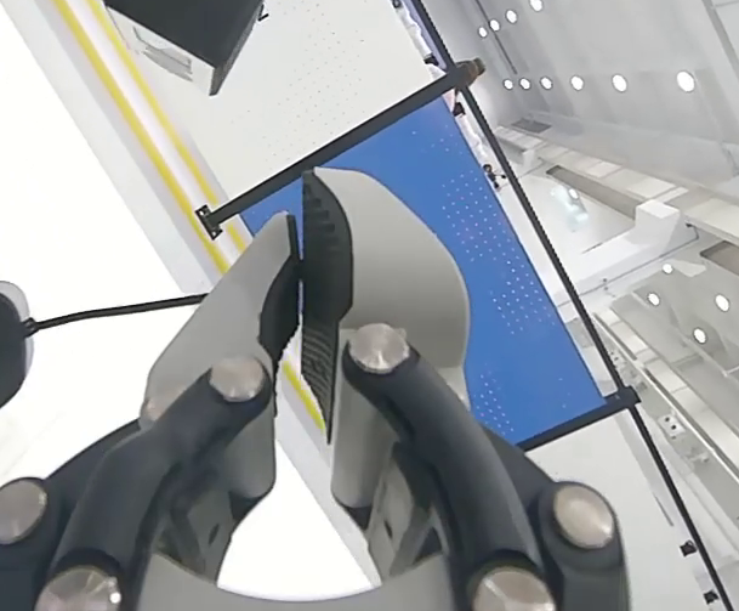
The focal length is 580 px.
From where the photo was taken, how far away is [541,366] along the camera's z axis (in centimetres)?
224.4

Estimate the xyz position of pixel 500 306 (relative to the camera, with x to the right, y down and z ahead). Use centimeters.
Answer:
(44.6, 2.0, 213.3)

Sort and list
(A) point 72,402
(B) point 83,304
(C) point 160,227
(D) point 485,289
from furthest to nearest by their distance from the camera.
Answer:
(D) point 485,289, (C) point 160,227, (B) point 83,304, (A) point 72,402

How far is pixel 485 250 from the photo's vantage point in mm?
2039

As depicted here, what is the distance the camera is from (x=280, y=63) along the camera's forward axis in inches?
68.91

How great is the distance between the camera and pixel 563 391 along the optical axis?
2296 millimetres

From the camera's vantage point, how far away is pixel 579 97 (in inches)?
313.26

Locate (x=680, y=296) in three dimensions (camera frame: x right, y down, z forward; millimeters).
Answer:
(3465, -53, 6946)

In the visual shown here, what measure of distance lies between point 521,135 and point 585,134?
88.9cm

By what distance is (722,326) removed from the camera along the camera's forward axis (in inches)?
259.11

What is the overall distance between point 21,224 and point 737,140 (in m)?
6.841

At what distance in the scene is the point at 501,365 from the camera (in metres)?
2.236

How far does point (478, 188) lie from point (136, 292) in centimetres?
155.4

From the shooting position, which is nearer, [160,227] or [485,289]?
[160,227]

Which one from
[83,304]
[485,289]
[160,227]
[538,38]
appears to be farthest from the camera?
[538,38]

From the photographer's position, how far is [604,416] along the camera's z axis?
2.381 meters

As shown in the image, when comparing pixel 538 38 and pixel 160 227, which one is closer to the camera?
pixel 160 227

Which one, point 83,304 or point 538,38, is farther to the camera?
point 538,38

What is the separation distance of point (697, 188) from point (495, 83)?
2989 millimetres

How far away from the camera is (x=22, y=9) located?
4.916ft

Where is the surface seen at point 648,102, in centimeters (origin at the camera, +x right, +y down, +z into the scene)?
(323.4, -225.1, 670.5)

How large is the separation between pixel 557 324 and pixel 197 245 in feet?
4.177

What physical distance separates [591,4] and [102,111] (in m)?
6.407
